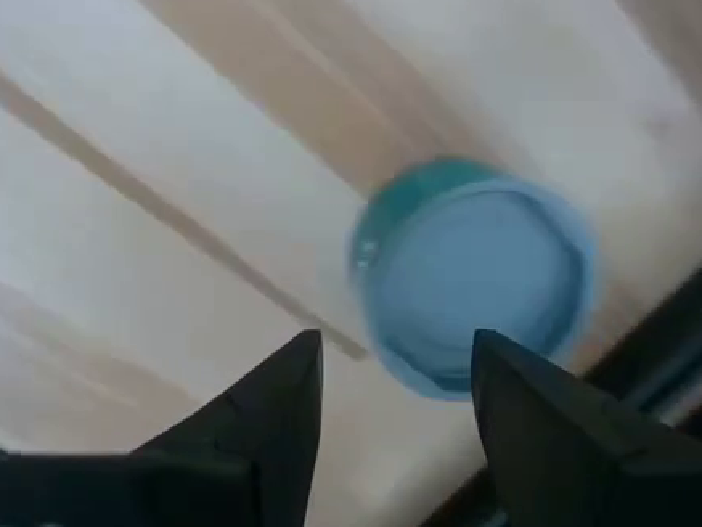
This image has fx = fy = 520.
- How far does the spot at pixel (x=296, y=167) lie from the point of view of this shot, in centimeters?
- 15.4 cm.
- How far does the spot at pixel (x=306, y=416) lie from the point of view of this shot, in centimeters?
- 8.0 cm.
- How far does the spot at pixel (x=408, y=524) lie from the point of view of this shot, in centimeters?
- 21.5 cm.
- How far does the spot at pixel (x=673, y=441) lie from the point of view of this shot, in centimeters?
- 6.3 cm.
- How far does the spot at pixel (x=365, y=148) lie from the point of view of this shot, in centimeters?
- 15.4 cm.
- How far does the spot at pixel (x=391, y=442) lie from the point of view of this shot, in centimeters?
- 19.8 cm.
